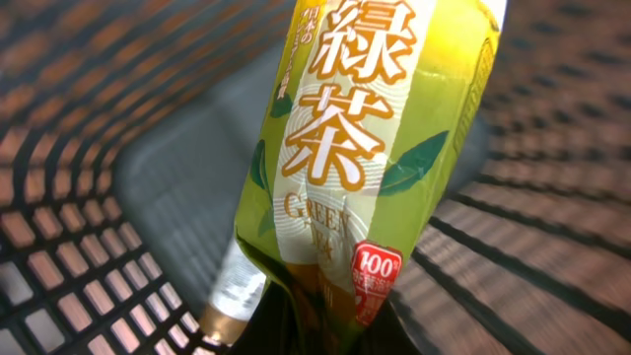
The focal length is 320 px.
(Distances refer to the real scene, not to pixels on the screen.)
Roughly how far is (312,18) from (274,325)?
0.075 meters

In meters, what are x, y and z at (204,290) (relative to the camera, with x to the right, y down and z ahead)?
(-0.119, 0.117, 0.336)

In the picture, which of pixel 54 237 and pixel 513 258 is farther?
pixel 54 237

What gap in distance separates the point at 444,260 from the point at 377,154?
0.216 m

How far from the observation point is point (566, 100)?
0.236 meters

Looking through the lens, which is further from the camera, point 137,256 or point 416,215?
point 137,256

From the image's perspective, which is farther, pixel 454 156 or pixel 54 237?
pixel 54 237

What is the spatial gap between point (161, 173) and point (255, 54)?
0.157 meters

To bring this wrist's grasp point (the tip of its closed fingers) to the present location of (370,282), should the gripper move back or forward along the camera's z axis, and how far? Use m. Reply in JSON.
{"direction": "back", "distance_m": 0.029}

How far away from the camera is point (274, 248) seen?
8.1cm

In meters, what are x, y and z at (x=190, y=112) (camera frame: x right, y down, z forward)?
(-0.130, -0.069, 0.329)

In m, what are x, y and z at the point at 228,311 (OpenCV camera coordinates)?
(-0.083, 0.123, 0.299)

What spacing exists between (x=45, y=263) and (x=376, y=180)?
0.260m

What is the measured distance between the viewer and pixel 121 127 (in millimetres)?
287

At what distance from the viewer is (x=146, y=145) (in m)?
0.330

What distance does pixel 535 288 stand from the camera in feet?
0.587

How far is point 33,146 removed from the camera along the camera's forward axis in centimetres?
22.7

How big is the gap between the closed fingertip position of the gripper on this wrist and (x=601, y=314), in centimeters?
14.4

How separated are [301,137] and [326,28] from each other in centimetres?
2.8

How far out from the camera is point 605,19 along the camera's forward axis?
18.7 cm

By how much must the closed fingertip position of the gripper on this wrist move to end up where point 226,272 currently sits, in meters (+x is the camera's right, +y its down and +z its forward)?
(-0.085, 0.054, 0.207)

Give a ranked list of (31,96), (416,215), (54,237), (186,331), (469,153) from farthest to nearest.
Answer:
(469,153) → (186,331) → (54,237) → (31,96) → (416,215)

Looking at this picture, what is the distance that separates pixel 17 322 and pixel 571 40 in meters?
0.391

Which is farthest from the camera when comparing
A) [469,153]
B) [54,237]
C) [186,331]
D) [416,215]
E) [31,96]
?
[469,153]

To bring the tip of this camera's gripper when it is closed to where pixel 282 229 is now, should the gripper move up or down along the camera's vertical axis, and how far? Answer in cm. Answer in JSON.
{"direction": "up", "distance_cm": 2.2}

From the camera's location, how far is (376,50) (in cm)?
7.1

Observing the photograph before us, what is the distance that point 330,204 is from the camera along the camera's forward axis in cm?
7.0
